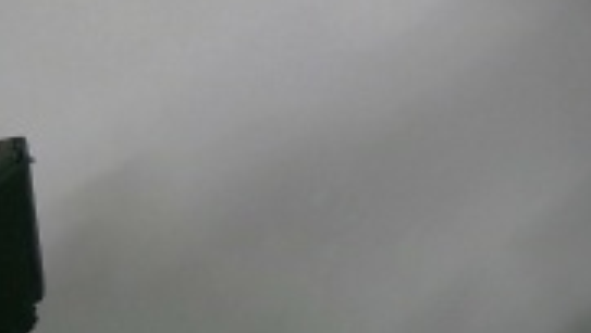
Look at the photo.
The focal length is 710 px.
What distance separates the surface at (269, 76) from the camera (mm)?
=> It's 160 mm away.
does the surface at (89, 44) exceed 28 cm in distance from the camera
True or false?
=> False.
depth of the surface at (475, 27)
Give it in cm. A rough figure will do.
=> 17 cm.
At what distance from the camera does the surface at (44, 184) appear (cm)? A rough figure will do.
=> 15 cm or so.
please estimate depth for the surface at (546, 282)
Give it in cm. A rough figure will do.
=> Close to 14 cm.
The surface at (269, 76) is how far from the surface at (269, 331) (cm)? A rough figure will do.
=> It comes to 6 cm.
